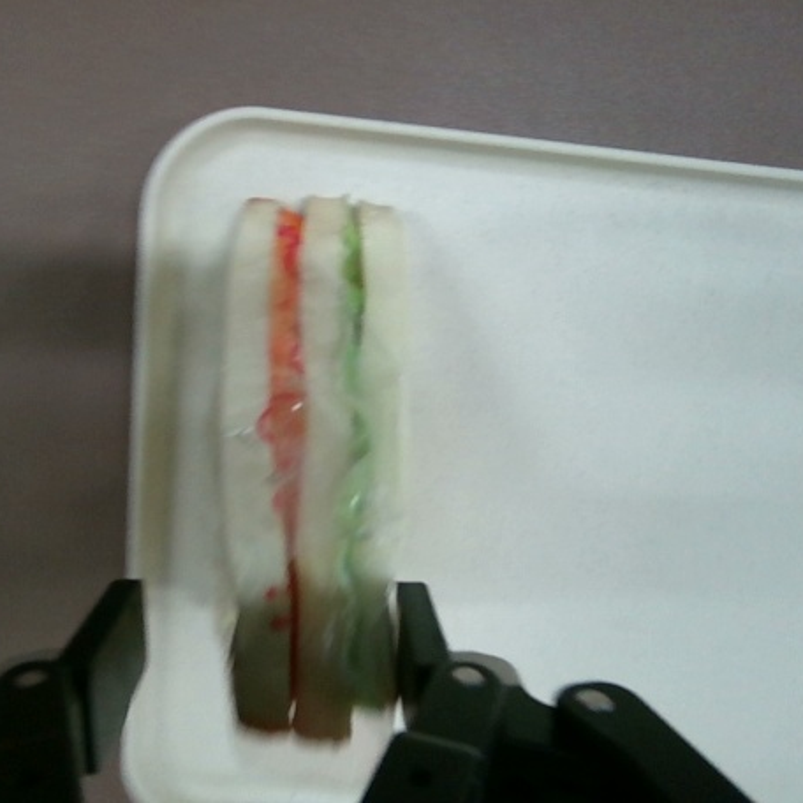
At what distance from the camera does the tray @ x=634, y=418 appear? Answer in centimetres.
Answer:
Maybe 24.2 cm.
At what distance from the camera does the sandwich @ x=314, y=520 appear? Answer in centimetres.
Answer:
Maybe 13.9 cm.
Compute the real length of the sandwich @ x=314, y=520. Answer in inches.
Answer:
Approximately 4.7 in.
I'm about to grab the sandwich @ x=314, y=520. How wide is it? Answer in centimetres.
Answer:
The sandwich @ x=314, y=520: about 3.7 cm.
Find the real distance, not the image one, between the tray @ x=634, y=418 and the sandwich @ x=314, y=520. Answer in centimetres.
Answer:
That's roughly 15.3 cm.
